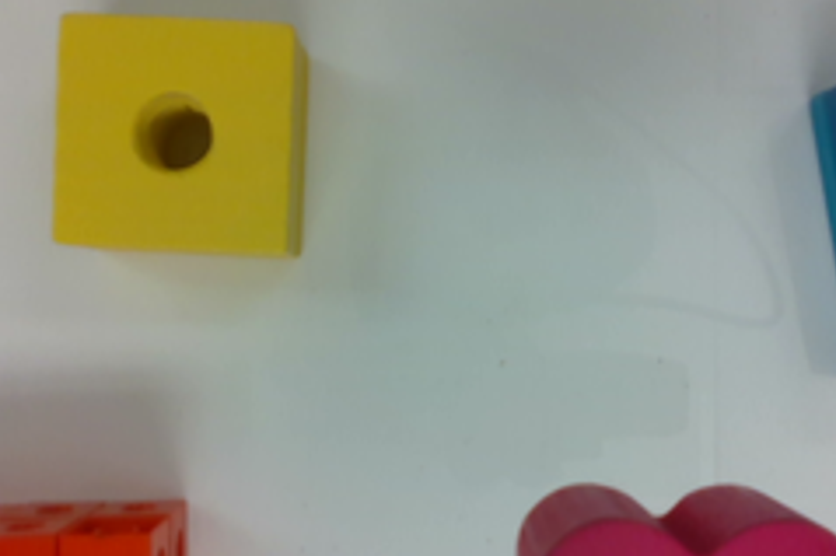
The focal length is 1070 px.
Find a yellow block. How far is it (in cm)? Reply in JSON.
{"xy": [180, 113], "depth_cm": 24.5}
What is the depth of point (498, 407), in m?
0.264
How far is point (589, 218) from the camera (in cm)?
26.3
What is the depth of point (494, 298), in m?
0.263
